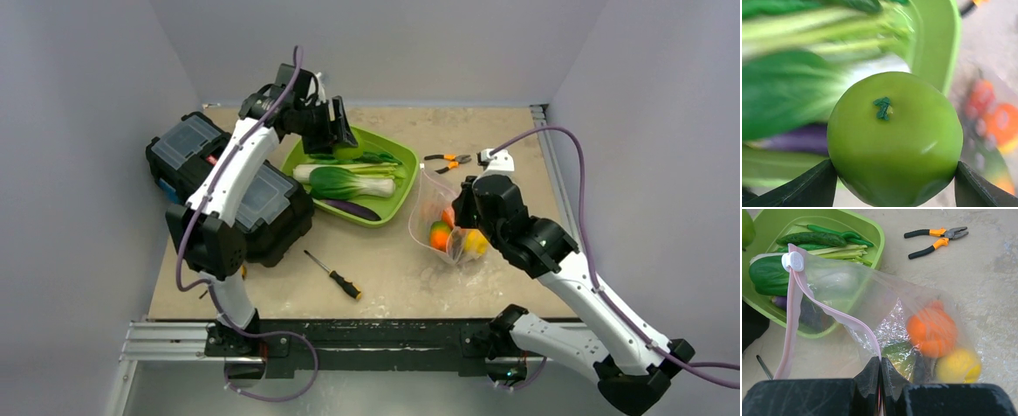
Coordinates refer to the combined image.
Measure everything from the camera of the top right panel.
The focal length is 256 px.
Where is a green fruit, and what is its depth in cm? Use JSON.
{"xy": [894, 139], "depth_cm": 11.4}
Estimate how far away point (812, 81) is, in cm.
27.0
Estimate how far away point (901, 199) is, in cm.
12.3
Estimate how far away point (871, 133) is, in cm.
11.5
